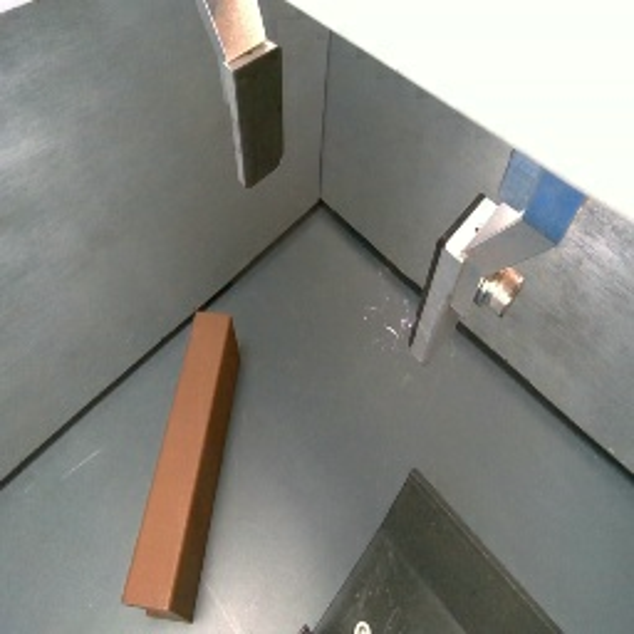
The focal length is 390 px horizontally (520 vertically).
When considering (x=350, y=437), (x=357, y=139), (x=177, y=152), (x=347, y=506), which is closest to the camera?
(x=347, y=506)

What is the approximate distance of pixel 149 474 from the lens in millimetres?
287

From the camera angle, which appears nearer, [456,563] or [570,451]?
[456,563]

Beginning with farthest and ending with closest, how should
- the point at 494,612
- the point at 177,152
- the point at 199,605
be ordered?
the point at 177,152, the point at 199,605, the point at 494,612

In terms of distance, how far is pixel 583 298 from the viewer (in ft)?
0.951

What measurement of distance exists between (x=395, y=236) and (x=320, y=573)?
22.7 cm

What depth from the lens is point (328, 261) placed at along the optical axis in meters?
0.380

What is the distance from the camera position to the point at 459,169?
0.336m

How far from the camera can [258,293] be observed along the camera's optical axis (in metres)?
0.363

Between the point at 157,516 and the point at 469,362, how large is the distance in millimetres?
253

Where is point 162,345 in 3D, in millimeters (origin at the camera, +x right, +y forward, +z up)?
(-129, 338, -17)

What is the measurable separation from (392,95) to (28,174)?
1.010 feet

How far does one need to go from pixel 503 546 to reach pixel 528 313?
0.443 feet

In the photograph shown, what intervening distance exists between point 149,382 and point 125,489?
67mm

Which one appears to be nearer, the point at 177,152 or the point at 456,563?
the point at 456,563

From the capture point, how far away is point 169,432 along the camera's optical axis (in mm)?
252

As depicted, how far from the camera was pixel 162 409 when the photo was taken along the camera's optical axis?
1.019 ft

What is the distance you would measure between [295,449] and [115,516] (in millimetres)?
134

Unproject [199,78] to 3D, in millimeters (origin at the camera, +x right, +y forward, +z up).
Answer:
(-97, 338, 159)

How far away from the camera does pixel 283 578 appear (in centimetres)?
25.5

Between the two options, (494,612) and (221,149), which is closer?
(494,612)

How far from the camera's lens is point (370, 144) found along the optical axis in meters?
0.379

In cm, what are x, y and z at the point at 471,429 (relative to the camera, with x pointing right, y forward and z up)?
(12.6, 30.0, -6.4)
